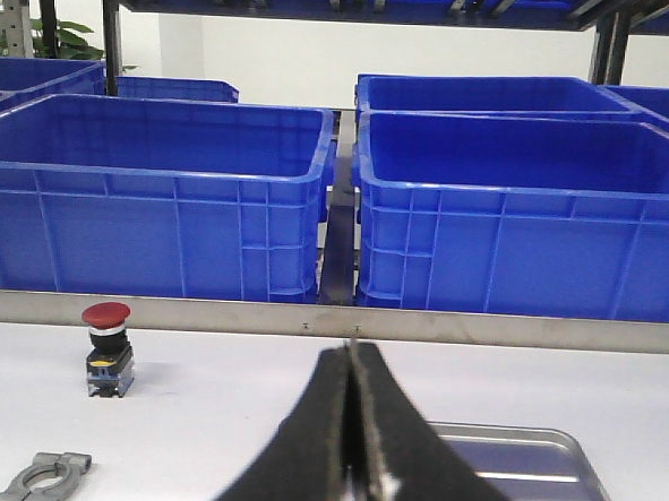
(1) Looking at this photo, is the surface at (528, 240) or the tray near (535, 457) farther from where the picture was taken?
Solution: The surface at (528, 240).
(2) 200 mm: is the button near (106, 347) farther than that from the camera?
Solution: Yes.
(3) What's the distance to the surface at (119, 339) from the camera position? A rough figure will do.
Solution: Approx. 483 mm.
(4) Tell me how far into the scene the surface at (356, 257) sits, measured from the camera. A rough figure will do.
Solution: Approx. 707 mm.
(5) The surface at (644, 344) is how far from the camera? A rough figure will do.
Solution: Approx. 600 mm.
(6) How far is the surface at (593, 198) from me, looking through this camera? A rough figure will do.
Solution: Approx. 540 mm.
